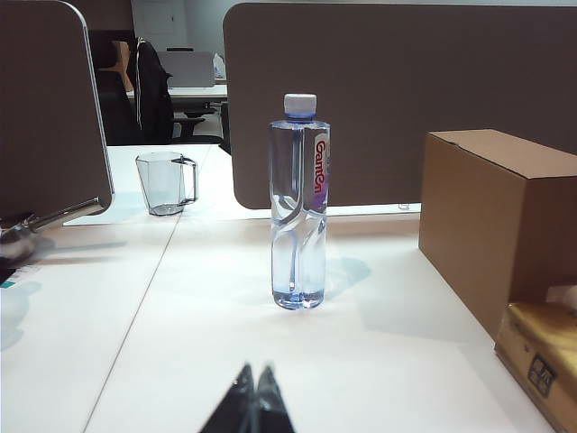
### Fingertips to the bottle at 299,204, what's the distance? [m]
0.332 m

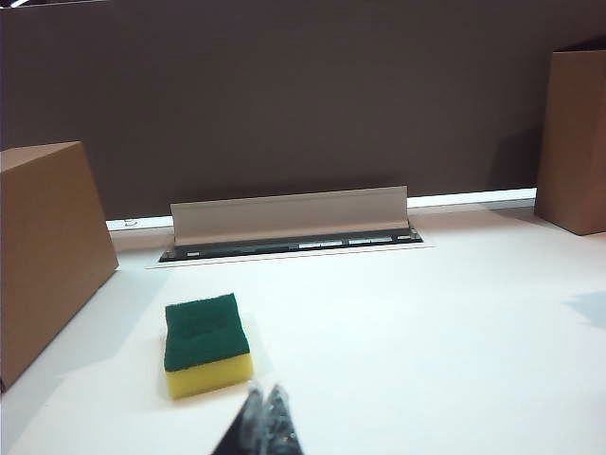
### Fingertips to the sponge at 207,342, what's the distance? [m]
0.297 m

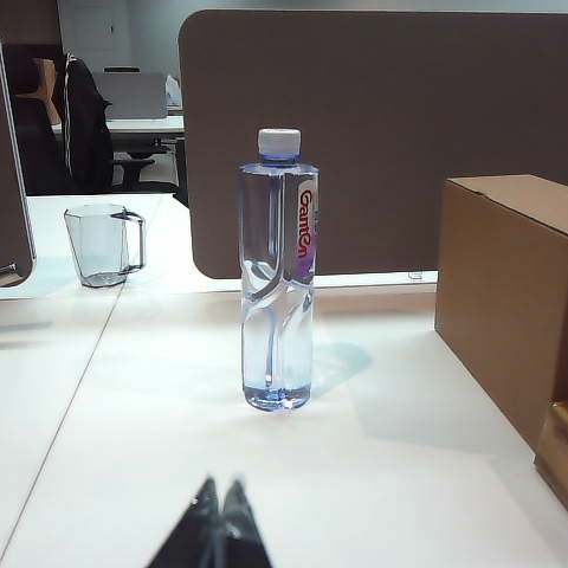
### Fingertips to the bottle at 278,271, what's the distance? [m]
0.332 m

